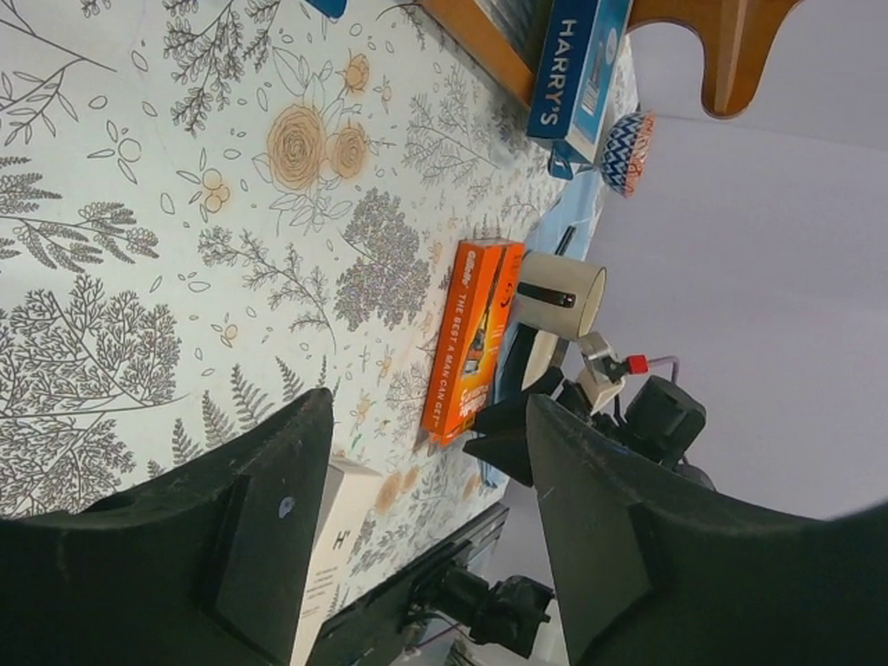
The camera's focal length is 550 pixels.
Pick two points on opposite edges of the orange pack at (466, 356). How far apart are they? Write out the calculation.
Physical size ~ 19.6 cm
Edges: (448, 441), (493, 240)
Size in pixels = sqrt((493 - 448)**2 + (441 - 240)**2) = 206 px
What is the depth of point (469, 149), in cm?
41.6
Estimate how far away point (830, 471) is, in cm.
80.6
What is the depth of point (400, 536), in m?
0.554
